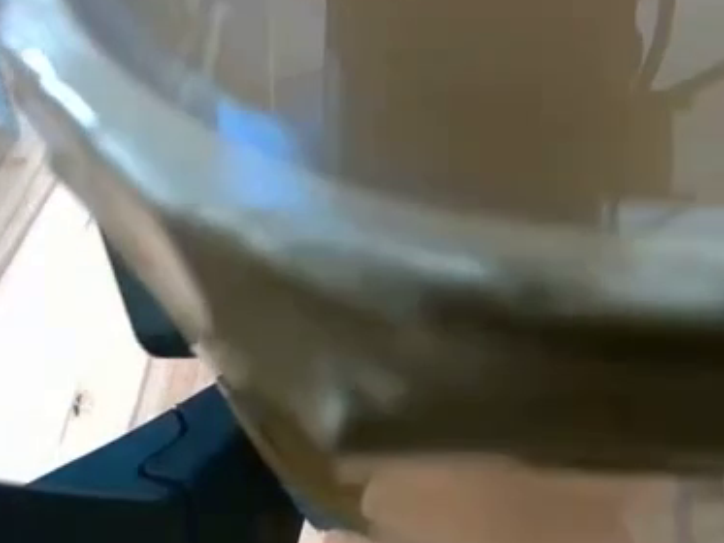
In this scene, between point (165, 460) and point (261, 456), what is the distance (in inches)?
0.47

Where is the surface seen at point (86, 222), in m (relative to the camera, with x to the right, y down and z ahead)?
(-0.153, -0.028, 0.377)

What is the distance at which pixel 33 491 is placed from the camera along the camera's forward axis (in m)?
0.041

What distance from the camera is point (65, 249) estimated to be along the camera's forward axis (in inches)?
14.21

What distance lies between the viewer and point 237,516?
0.069 m

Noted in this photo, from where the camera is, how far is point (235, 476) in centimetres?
6.8

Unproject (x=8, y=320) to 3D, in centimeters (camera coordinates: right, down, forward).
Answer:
(-16.6, 2.3, 32.6)

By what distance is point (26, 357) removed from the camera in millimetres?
316

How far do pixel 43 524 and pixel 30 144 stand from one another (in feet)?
1.374

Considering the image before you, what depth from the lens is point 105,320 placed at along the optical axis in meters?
0.336

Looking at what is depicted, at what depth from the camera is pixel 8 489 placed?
0.129ft

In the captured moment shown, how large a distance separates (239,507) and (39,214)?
350mm

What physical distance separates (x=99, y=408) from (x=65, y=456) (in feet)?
0.082

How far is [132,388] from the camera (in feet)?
1.034

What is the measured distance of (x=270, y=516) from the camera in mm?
79

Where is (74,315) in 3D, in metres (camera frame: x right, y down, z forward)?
(-0.141, 0.021, 0.336)
